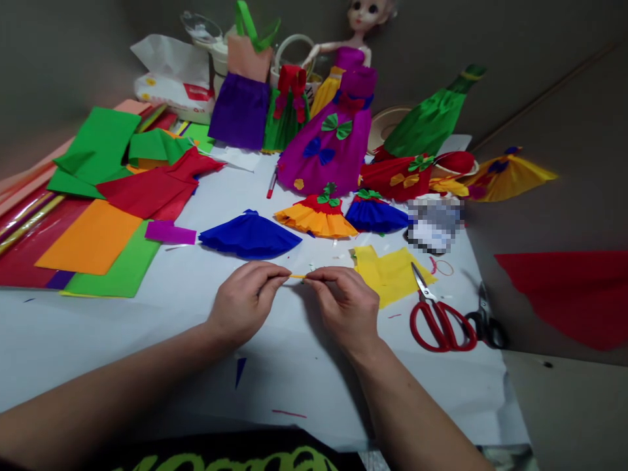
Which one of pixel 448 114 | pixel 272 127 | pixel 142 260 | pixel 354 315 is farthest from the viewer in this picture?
pixel 272 127

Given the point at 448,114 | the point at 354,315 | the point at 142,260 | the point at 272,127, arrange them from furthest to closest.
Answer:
the point at 272,127
the point at 448,114
the point at 142,260
the point at 354,315

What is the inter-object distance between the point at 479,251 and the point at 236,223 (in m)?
0.474

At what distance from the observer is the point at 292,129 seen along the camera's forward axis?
419mm

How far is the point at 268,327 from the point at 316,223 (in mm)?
220

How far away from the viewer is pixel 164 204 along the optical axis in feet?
0.995

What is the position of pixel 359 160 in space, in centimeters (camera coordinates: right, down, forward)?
(7.4, -16.8, 35.9)

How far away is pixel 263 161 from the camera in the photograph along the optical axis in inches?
17.09

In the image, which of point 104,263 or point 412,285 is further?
point 412,285

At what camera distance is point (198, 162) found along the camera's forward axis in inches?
14.04

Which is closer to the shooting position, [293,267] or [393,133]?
[293,267]

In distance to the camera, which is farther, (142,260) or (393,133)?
(393,133)

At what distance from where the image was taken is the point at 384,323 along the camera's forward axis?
0.314 m

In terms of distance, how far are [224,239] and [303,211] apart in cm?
15.6

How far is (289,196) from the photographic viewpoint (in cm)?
39.9

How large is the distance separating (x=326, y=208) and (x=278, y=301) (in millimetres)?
228

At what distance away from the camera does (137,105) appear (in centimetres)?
35.7

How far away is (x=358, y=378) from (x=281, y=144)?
0.537 meters

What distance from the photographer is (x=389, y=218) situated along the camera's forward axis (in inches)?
14.72

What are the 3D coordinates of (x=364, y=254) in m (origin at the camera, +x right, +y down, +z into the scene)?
(0.083, 0.042, 0.359)

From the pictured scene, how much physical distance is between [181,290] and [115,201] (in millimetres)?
207

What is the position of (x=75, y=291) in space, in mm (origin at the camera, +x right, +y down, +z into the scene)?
(-299, 94, 216)

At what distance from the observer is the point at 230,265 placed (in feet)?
0.955
